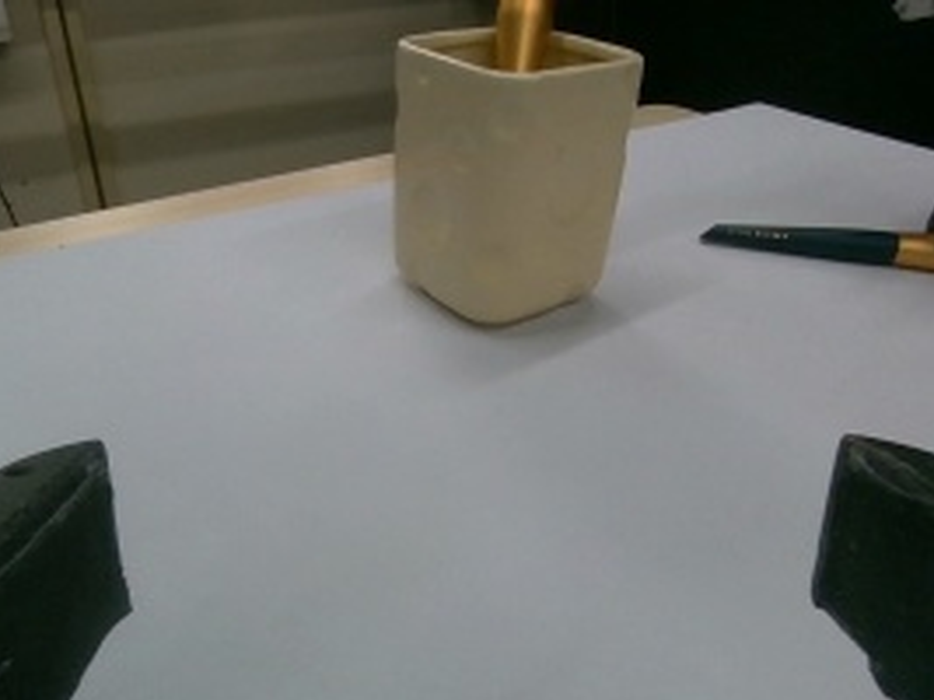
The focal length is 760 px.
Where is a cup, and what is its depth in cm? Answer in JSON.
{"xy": [515, 176], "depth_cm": 29.2}
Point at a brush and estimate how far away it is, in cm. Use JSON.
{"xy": [858, 246], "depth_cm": 39.9}
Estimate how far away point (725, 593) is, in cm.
22.1
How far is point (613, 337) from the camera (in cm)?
33.8
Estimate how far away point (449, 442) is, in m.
0.28
